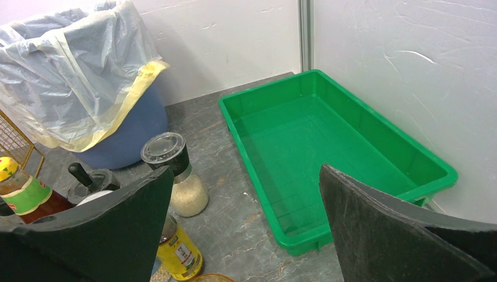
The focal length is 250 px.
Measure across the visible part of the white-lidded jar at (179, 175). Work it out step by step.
Actual size ≈ 14.0 cm
Edge pixels: (155, 136), (201, 211)
Size in the image = √((201 − 155)² + (211 − 136)²) = 88 px
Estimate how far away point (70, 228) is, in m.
0.065
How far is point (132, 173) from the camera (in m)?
0.517
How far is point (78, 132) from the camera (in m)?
0.415
